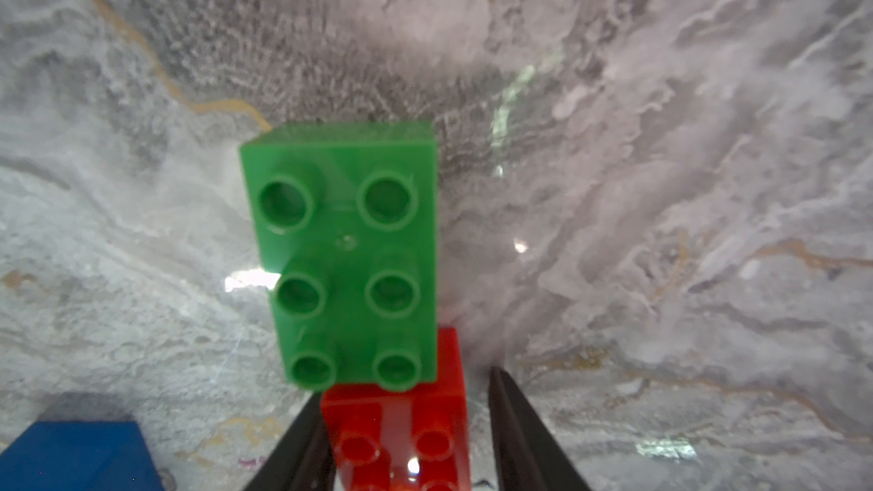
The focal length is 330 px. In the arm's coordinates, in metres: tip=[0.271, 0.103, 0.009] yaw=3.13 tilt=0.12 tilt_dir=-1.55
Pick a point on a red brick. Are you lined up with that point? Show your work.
Red brick: at (400, 445)
Spot straight below the gripper: (414, 391)
Error right in the picture ~ -0.003 m
Error up in the picture ~ 0.006 m, after correcting for the viewing angle (in raw pixels, the point is below the landing spot)
Picture right, in the arm's axes = (cos(yaw), sin(yaw)) = (cos(3.13), sin(3.13)) = (-1.000, 0.012)
Picture up, in the arm's axes = (-sin(yaw), cos(yaw)) = (-0.012, -1.000)
Move = error right * picture right + error up * picture up = -0.003 * (-1.000, 0.012) + 0.006 * (-0.012, -1.000) = (0.003, -0.006) m
New position = tip + move = (0.271, 0.103) + (0.003, -0.006) = (0.274, 0.097) m
Length of the move = sqrt(0.003**2 + (-0.006)**2) = 0.007 m
Lined up (within 0.02 m)? 0.007 < 0.02, so yes
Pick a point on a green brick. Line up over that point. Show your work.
Green brick: at (342, 245)
Spot straight below the gripper: (414, 391)
Error right in the picture ~ -0.013 m
Error up in the picture ~ 0.054 m
Picture right, in the arm's axes = (cos(yaw), sin(yaw)) = (cos(3.13), sin(3.13)) = (-1.000, 0.012)
Picture up, in the arm's axes = (-sin(yaw), cos(yaw)) = (-0.012, -1.000)
Move = error right * picture right + error up * picture up = -0.013 * (-1.000, 0.012) + 0.054 * (-0.012, -1.000) = (0.012, -0.054) m
New position = tip + move = (0.271, 0.103) + (0.012, -0.054) = (0.283, 0.049) m
Length of the move = sqrt(0.012**2 + (-0.054)**2) = 0.055 m
Already lined up (within 0.02 m)? 0.055 >= 0.02, so no
